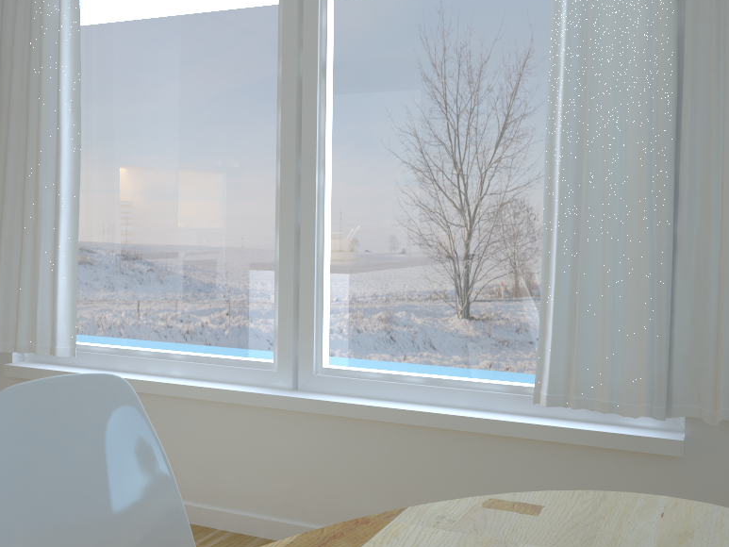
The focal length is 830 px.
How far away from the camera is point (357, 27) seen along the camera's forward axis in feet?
9.86

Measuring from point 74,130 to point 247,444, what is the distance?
57.7 inches

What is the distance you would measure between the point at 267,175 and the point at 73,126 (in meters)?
0.89

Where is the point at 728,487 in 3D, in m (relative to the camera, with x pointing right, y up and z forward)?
(1.07, -0.63, 2.50)

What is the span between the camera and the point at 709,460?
2.51 meters

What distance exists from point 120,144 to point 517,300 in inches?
70.3

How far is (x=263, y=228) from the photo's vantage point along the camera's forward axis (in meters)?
3.21

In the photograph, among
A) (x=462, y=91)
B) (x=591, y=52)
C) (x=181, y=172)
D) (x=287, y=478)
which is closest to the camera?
(x=591, y=52)

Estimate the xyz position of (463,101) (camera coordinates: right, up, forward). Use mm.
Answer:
(342, 595, 2858)

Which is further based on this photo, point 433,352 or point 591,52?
point 433,352

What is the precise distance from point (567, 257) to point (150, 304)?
175 cm

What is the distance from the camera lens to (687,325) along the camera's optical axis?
244 cm

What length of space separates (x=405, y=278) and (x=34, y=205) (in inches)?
63.2

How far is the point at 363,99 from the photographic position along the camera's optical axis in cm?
301

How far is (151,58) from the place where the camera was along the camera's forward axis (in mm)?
3387

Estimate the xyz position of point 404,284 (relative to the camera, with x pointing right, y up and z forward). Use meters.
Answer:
(0.14, -0.04, 2.98)

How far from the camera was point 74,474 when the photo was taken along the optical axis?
144 cm

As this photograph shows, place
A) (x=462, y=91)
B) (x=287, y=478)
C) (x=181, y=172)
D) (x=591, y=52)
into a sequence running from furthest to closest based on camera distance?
(x=181, y=172)
(x=287, y=478)
(x=462, y=91)
(x=591, y=52)

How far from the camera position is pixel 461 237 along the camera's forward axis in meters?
2.89

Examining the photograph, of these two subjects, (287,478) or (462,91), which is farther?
(287,478)

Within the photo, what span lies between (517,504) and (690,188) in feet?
4.62

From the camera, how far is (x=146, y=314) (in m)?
3.45
